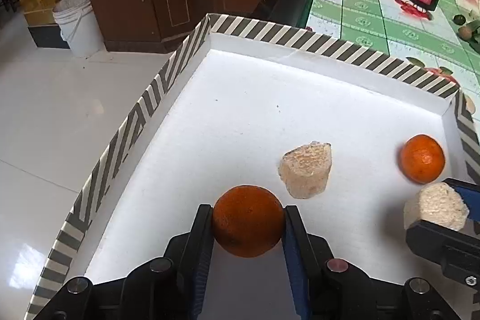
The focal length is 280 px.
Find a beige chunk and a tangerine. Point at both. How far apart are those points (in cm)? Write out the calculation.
Beige chunk: at (306, 166), depth ~ 15.1 cm
Tangerine: at (420, 156), depth ~ 15.2 cm
Gap across the image ~ 7.8 cm
Depth gap = 15.2 - 15.1 = 0.1 cm
Total distance = sqrt(gap across the image**2 + depth gap**2) = sqrt(7.8**2 + 0.1**2) = 7.8 cm
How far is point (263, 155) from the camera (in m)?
0.17
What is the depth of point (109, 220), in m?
0.14
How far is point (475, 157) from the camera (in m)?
0.15
